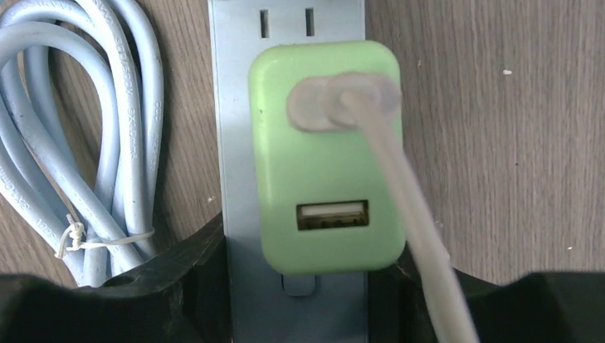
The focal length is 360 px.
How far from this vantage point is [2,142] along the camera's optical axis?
0.12 metres

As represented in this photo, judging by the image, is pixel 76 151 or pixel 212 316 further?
pixel 76 151

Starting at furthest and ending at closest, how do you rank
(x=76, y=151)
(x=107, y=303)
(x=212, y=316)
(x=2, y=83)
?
1. (x=76, y=151)
2. (x=2, y=83)
3. (x=212, y=316)
4. (x=107, y=303)

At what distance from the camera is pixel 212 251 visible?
9.5 centimetres

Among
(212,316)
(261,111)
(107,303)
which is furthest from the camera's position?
(212,316)

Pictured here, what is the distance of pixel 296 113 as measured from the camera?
0.203 ft

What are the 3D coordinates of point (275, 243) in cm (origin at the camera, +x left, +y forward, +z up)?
(0.5, 6.9, -1.4)

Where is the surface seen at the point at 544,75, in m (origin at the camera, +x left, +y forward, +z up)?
(-0.103, 0.150, 0.041)

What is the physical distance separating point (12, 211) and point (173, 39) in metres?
0.10

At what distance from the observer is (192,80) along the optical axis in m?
0.14

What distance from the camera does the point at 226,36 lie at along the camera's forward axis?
0.10 m

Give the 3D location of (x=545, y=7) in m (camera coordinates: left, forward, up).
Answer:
(-0.098, 0.142, 0.066)

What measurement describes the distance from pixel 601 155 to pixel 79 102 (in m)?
0.23

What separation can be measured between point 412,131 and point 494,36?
0.163 feet

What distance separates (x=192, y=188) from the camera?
5.88 inches

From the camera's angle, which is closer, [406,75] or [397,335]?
[397,335]

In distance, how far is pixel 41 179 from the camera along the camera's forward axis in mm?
128

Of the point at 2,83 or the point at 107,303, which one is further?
the point at 2,83

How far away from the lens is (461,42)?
0.469 ft

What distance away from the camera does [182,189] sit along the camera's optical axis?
149 mm

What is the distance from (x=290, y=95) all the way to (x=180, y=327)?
0.05m

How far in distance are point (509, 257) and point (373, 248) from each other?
0.457 ft

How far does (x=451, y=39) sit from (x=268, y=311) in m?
0.12
